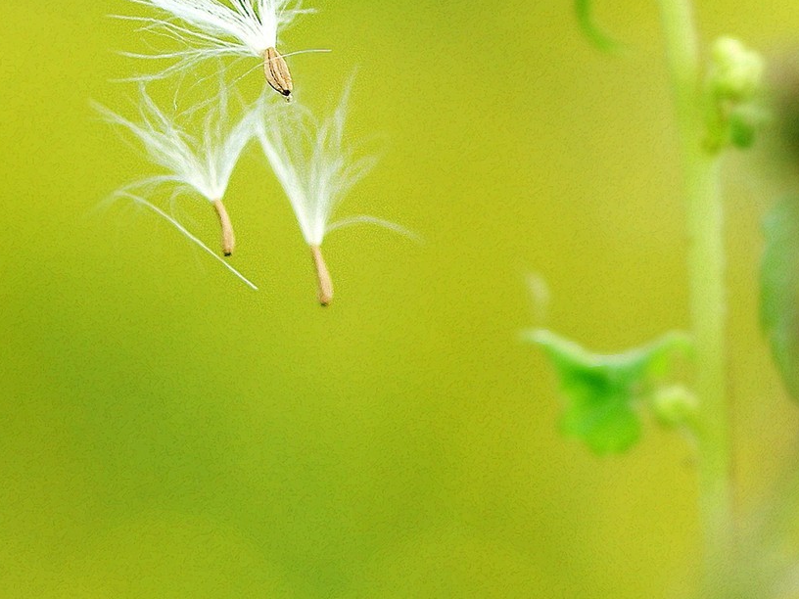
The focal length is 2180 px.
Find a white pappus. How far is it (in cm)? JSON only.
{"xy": [190, 153], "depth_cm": 15.6}
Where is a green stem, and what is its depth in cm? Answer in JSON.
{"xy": [698, 297], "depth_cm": 15.0}
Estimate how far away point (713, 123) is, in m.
0.15
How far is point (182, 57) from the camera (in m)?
0.16
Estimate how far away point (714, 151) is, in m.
0.15
